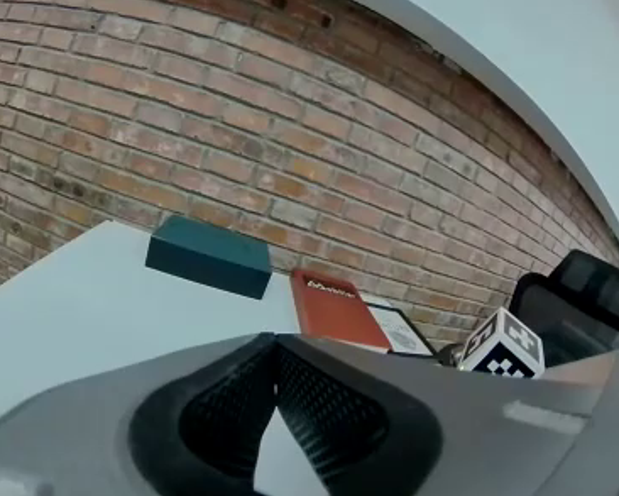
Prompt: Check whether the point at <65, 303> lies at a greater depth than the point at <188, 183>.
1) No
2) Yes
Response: 1

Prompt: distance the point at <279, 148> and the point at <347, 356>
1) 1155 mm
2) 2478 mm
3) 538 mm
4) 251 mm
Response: 3

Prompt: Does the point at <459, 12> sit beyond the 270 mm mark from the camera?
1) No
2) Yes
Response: 2

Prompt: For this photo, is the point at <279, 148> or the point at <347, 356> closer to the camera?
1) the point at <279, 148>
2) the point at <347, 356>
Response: 2

